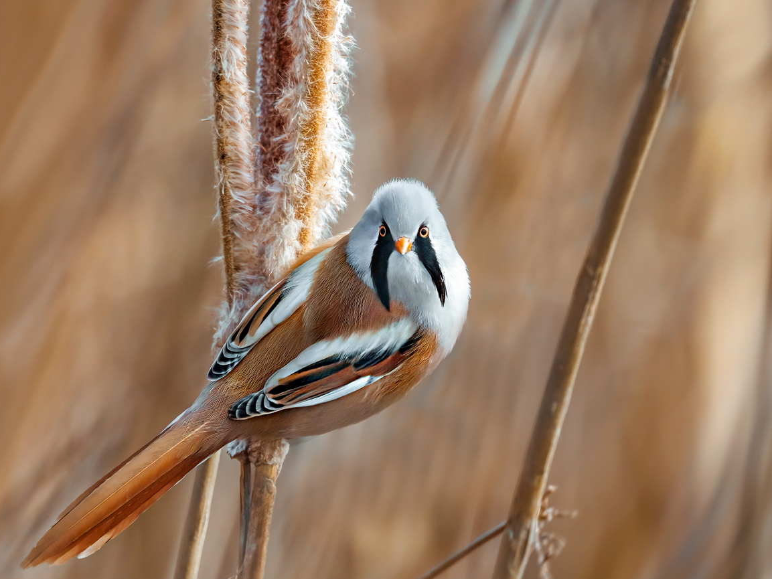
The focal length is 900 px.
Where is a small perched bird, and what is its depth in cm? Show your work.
Pixel: (300, 358)
Endpoints: (27, 566), (450, 238)
Span in pixels = √((450 - 27)² + (566 - 238)²) = 535 px
True span ≈ 14.5 cm
Distance from the camera = focal length · true span / span in pixels = 900 · 14.5 / 535 = 24.4 cm
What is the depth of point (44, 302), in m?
0.32
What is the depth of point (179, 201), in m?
0.35
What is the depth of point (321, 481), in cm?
31.2
